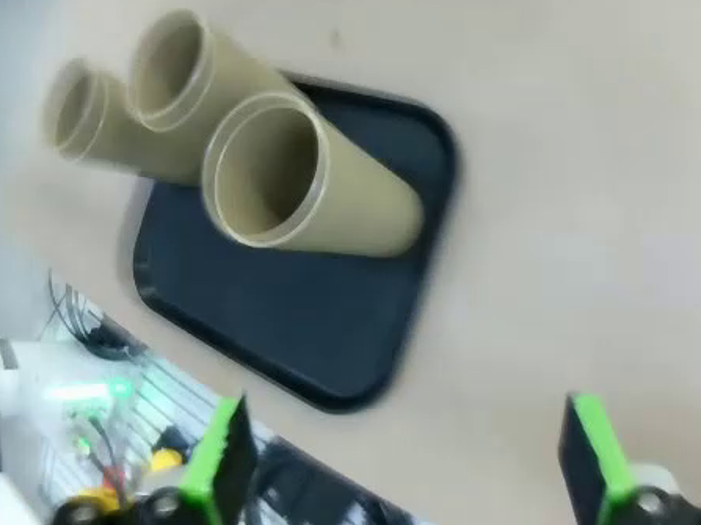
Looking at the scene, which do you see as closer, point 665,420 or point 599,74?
point 665,420

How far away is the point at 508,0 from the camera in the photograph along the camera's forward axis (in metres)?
0.421

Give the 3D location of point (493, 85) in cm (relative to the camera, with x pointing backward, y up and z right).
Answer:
(-42.2, 14.0, 11.2)

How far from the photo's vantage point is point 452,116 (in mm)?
437

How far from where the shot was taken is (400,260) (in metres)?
0.447

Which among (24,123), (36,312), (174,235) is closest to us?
(174,235)

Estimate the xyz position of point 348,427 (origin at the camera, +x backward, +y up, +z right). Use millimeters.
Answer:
(-458, -137, -2)

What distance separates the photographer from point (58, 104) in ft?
1.462

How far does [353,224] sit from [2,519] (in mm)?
1075

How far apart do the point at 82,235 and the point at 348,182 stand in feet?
1.583

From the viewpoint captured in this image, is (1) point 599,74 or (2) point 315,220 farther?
(1) point 599,74

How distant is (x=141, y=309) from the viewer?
1.954 ft

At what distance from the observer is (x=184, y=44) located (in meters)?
0.402

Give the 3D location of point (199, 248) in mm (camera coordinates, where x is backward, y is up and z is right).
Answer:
(-557, 14, -152)

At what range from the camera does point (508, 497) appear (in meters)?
0.385

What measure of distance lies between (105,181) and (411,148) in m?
0.405

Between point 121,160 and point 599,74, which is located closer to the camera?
point 599,74

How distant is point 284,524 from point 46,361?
0.425 m

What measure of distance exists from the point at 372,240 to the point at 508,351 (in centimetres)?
12.8

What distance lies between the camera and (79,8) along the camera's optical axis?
743 mm

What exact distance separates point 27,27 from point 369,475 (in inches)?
123.23

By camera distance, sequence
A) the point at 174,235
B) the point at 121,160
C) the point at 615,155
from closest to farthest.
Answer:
the point at 615,155 → the point at 121,160 → the point at 174,235

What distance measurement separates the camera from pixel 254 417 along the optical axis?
0.506 m
